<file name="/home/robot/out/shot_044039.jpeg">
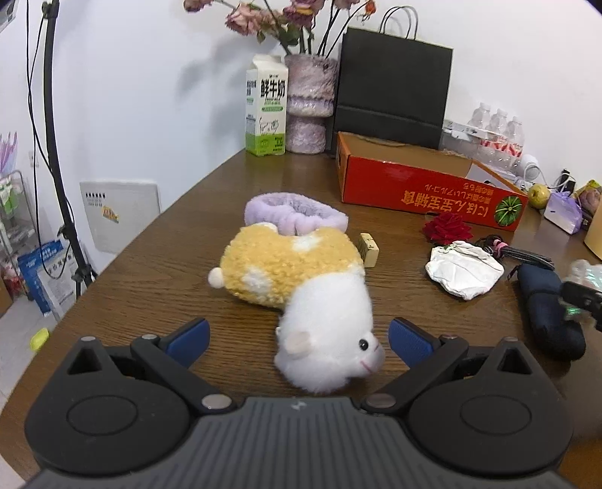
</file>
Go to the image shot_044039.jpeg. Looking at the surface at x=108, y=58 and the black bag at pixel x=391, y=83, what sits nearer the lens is the black bag at pixel x=391, y=83.
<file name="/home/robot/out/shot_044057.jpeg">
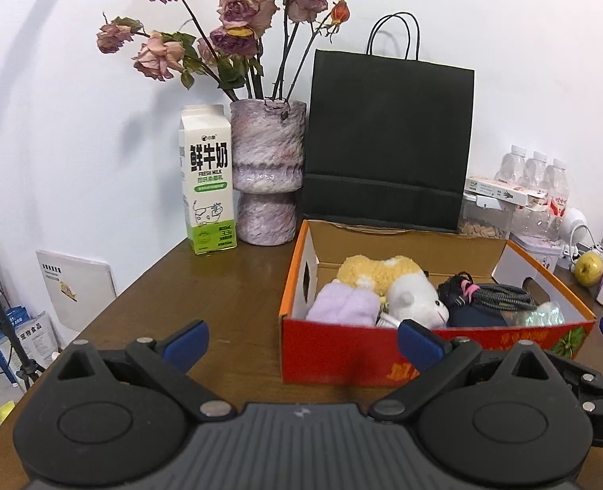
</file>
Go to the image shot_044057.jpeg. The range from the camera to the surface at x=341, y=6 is 261 millimeters.
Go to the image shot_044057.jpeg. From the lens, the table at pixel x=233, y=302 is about 347 millimeters away.
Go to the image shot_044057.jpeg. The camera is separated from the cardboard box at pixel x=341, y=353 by 212 millimeters.
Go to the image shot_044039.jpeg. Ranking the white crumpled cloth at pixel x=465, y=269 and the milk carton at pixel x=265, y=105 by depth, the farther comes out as the milk carton.
